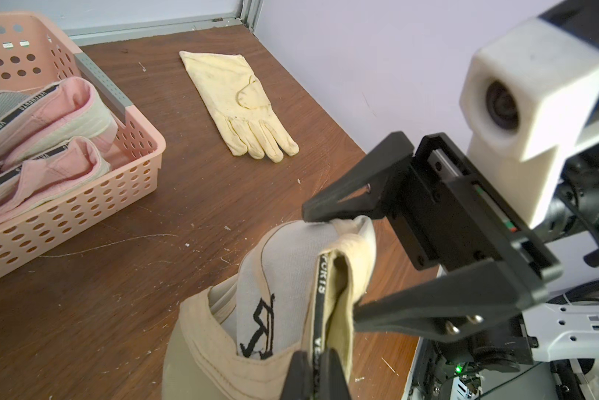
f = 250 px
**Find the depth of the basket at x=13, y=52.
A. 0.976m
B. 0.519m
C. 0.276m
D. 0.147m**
C

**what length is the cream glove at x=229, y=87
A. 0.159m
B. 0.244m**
B

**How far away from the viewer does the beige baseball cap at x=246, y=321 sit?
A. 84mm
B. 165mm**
B

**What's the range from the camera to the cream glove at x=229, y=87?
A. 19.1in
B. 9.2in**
A

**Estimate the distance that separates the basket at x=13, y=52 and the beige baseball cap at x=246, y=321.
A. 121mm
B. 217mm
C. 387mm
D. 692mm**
C

